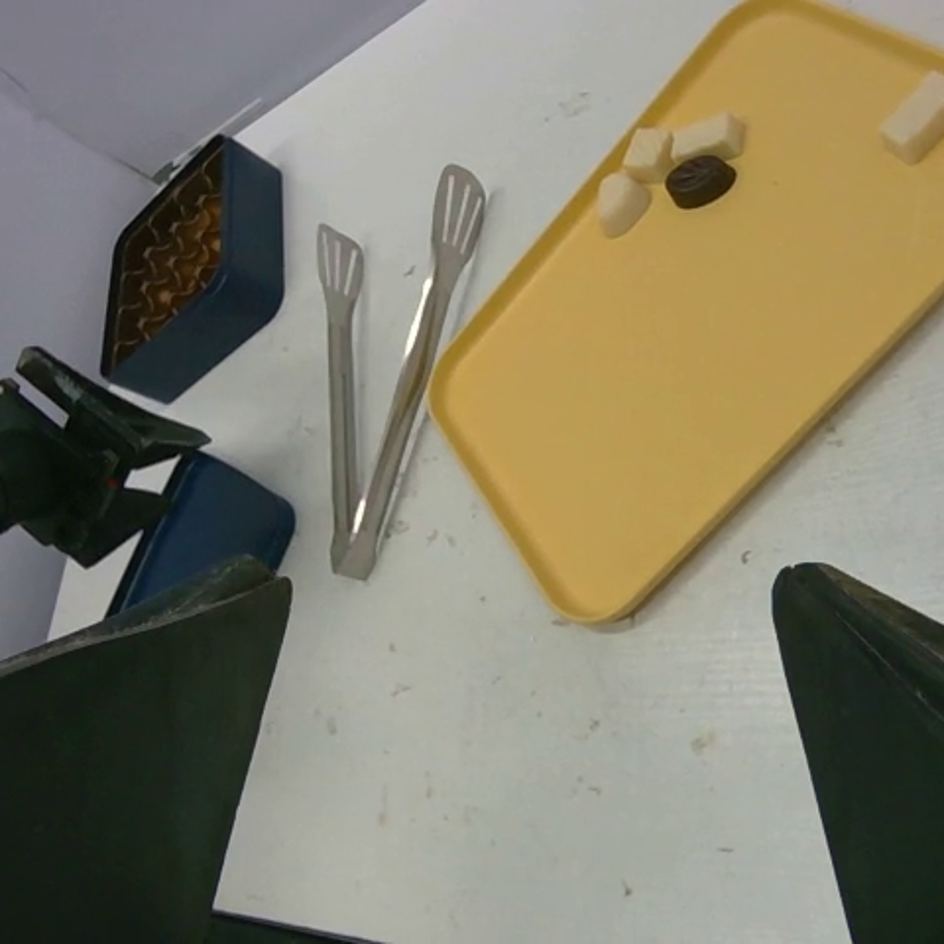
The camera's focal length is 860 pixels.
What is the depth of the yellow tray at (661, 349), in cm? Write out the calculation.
True span: about 30.8 cm
Opposite edges: (492, 507), (935, 51)
Span in the image = sqrt((935 - 492)^2 + (507 - 51)^2) = 636 px
Distance = focal length * true span / span in the image = 860 * 30.8 / 636 = 41.6 cm
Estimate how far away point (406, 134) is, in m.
0.668
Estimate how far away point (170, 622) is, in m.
0.107
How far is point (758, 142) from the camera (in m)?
0.440
